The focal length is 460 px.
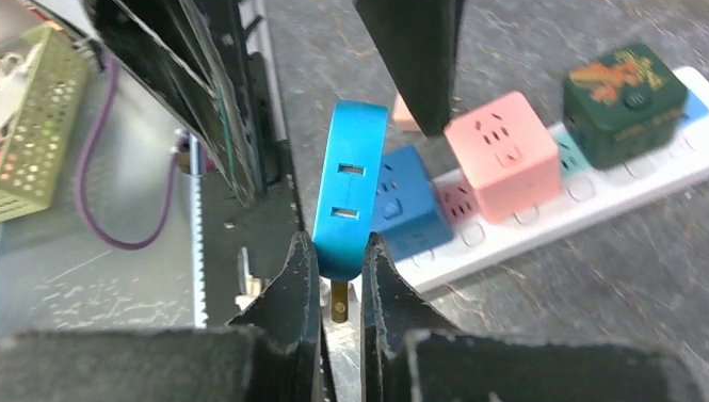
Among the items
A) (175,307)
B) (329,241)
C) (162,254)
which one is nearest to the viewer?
(329,241)

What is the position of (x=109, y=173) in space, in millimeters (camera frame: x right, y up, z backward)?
(-327, 37, -608)

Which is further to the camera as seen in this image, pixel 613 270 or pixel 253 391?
pixel 613 270

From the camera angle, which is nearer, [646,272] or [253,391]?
[253,391]

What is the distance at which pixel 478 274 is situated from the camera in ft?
1.214

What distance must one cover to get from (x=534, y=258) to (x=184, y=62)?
0.304 m

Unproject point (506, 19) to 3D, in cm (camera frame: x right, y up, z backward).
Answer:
(15.3, 18.2, -45.9)

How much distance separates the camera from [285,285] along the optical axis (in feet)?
0.327

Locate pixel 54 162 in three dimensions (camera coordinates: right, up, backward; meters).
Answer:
(-0.427, 0.055, -0.646)

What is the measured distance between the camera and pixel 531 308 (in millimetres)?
344

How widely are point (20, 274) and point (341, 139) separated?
641 millimetres

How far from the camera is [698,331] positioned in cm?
30.0

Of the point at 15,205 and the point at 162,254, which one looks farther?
the point at 15,205

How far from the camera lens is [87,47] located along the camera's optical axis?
2.369 feet

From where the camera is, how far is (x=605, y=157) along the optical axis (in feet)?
1.025

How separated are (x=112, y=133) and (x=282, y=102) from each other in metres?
0.277

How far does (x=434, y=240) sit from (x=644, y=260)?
148 mm

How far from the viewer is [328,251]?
13.0 centimetres

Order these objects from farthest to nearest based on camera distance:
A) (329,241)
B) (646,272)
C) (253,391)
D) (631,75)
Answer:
(646,272) → (631,75) → (329,241) → (253,391)

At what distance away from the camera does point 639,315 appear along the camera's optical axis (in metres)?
0.316

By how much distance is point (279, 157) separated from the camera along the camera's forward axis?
502 millimetres

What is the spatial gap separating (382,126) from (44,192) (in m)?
0.652

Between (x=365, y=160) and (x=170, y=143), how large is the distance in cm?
51.4
